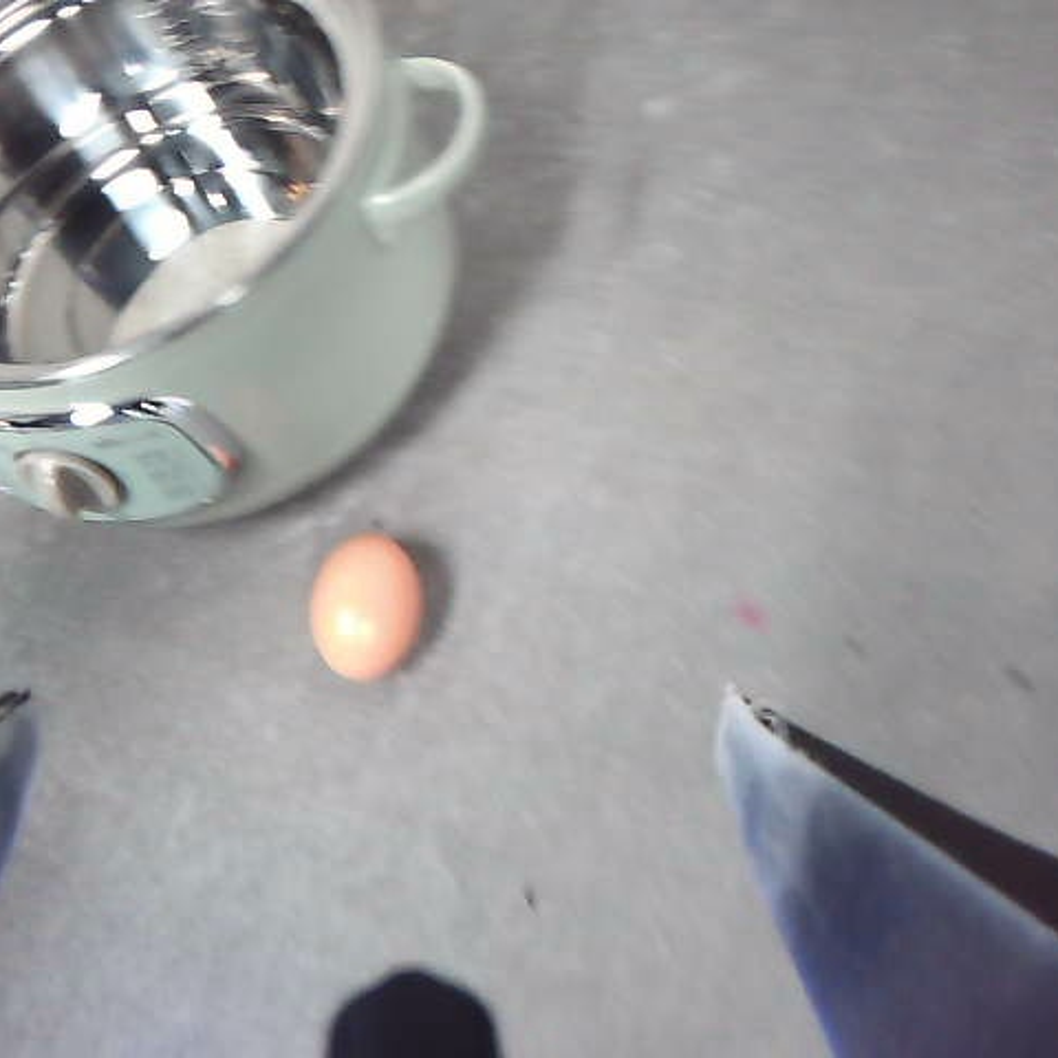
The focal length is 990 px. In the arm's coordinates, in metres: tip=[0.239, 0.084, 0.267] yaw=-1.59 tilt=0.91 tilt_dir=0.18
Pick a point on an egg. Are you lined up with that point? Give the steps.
Egg: pixel (366, 605)
Going straight down, the gripper lands at: (572, 948)
Offset right in the image: about -0.064 m
Offset up in the image: about 0.118 m
Image right, in the arm's axes = (cos(yaw), sin(yaw)) = (cos(-1.59), sin(-1.59)) = (-0.019, -1.000)
Image up, in the arm's axes = (-sin(yaw), cos(yaw)) = (1.000, -0.019)
Move = offset right * image right + offset up * image up = -0.064 * (-0.019, -1.000) + 0.118 * (1.000, -0.019) = (0.119, 0.062) m
New position = tip + move = (0.239, 0.084) + (0.119, 0.062) = (0.358, 0.146) m
Distance to move = sqrt(0.119^2 + 0.062^2) = 0.134 m
Lined up (within 0.02 m)? 0.134 >= 0.02, so no
